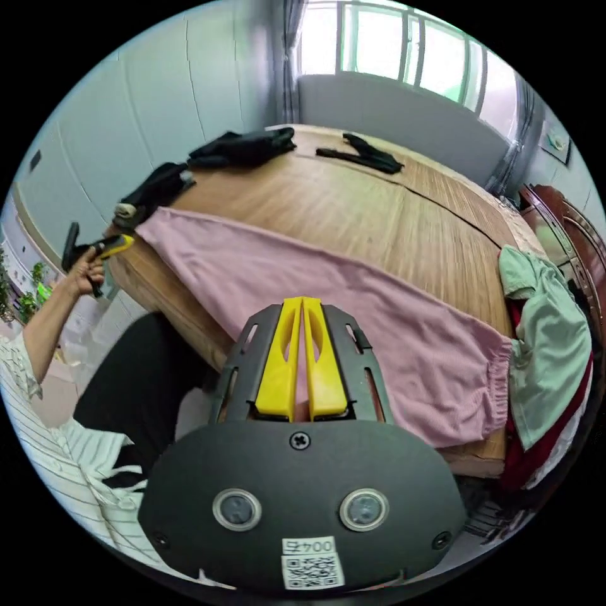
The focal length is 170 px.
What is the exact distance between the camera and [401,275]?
0.310 metres

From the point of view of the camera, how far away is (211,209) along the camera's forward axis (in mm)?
405

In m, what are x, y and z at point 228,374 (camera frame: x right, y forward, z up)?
(-0.033, 0.071, -0.030)

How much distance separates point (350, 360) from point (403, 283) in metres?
0.255

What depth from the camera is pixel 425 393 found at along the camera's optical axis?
0.198 metres

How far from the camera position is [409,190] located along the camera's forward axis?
48.4 centimetres

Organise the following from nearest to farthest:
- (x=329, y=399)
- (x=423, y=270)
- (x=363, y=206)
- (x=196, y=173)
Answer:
(x=329, y=399) < (x=423, y=270) < (x=363, y=206) < (x=196, y=173)

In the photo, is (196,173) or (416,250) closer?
(416,250)

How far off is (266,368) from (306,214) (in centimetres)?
40.1

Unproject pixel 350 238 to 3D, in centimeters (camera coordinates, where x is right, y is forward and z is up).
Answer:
(10.1, 35.1, 14.9)

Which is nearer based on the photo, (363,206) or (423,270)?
(423,270)

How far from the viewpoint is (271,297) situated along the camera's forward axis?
0.870 feet

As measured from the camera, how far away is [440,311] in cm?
25.4

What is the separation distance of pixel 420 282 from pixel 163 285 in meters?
0.519

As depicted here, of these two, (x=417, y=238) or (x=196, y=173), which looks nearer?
(x=417, y=238)

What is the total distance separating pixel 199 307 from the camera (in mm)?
266

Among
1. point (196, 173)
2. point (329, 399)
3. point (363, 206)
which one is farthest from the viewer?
point (196, 173)

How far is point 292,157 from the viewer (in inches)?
22.53

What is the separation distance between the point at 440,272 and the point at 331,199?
13.11 inches

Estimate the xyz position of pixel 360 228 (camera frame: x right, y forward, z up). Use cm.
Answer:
(13.3, 36.9, 18.4)

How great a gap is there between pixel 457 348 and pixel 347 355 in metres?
0.294

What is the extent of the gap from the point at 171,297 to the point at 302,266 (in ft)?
0.830

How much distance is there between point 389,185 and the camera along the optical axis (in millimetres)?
488
